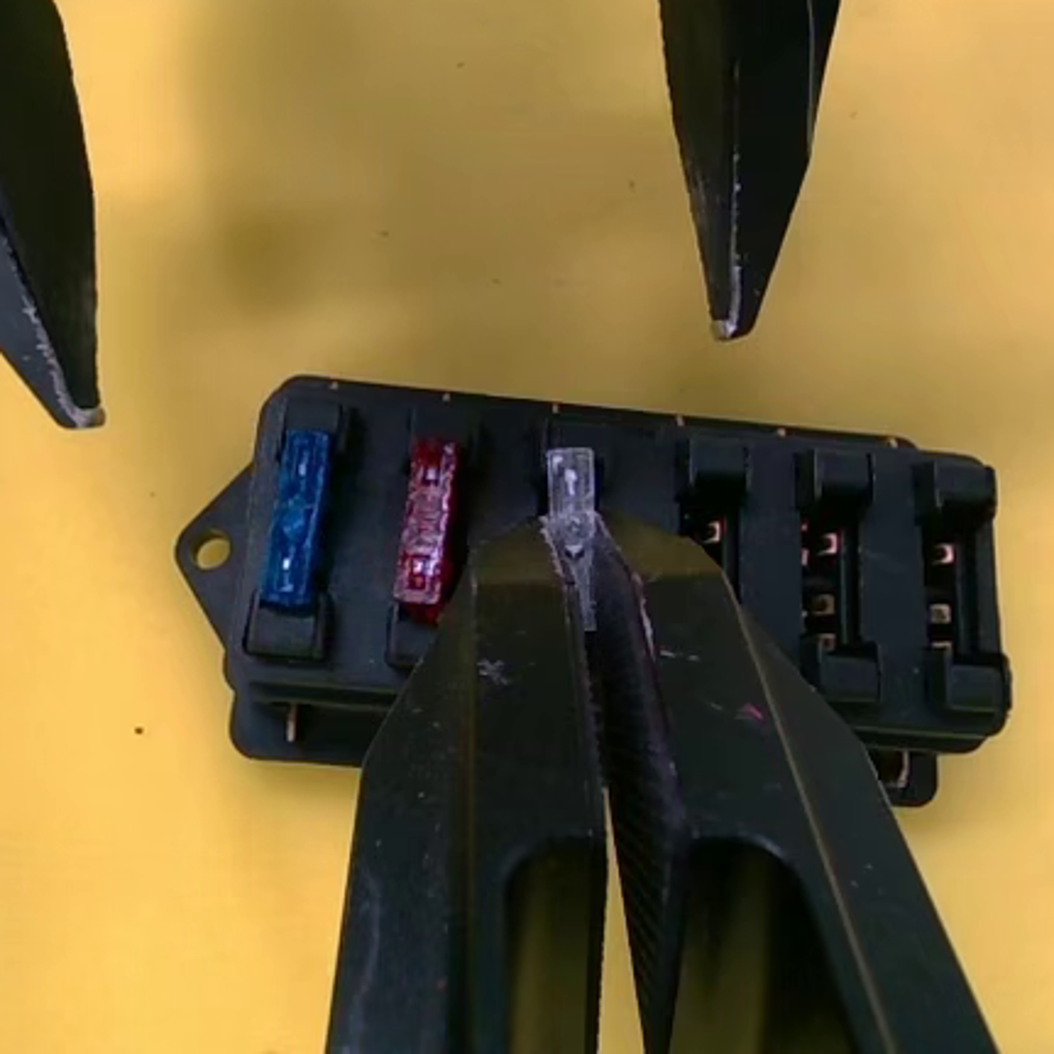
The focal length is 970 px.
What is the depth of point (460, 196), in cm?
15.7
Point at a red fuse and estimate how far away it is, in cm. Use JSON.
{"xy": [429, 529], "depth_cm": 11.8}
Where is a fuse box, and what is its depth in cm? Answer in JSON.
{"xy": [644, 468], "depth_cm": 12.6}
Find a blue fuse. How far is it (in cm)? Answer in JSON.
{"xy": [302, 534], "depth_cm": 11.6}
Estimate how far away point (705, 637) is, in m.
0.072
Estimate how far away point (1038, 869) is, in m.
0.133
